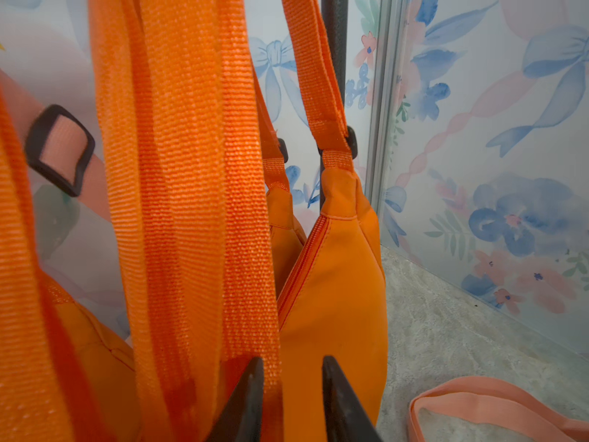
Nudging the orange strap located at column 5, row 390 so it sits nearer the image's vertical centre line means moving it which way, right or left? right
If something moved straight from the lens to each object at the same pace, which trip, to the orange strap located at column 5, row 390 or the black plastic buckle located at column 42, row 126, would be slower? the black plastic buckle
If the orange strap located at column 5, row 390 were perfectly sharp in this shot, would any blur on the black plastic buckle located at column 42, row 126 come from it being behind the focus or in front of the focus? behind the focus
